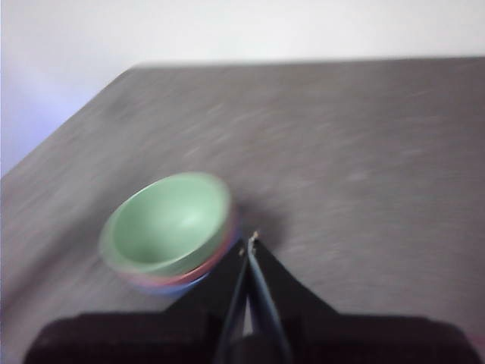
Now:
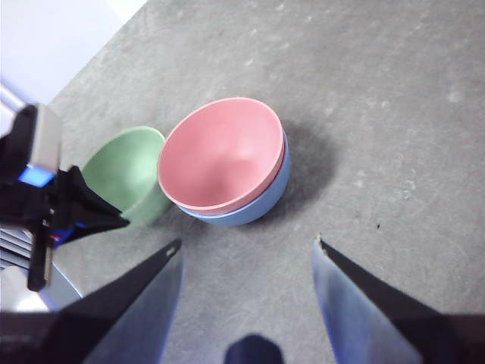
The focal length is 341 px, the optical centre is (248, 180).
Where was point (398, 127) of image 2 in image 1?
[318, 201]
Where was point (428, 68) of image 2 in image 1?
[335, 155]
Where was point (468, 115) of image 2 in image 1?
[368, 189]
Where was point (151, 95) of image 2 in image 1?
[96, 183]
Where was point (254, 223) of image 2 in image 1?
hidden
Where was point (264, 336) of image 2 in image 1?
out of view
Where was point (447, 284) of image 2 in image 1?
hidden
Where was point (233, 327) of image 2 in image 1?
out of view
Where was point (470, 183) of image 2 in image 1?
[378, 241]
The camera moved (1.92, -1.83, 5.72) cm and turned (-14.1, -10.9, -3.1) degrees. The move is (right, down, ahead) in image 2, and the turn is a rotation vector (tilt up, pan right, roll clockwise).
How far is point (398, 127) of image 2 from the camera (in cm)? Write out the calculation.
Same point in image 1: (318, 201)
Lens distortion: small
With the camera's turn undone = (318, 201) rotated by (14.1, 10.9, 3.1) degrees = (392, 121)
Parallax in x = 392 - 398 = -6 px, too small to triangulate
Depth: about 40.5 cm
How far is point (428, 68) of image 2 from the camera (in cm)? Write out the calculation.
Same point in image 1: (335, 155)
Lens distortion: small
With the camera's turn undone = (335, 155) rotated by (14.1, 10.9, 3.1) degrees = (419, 69)
Parallax in x = 419 - 428 = -9 px, too small to triangulate
Depth: about 43.3 cm
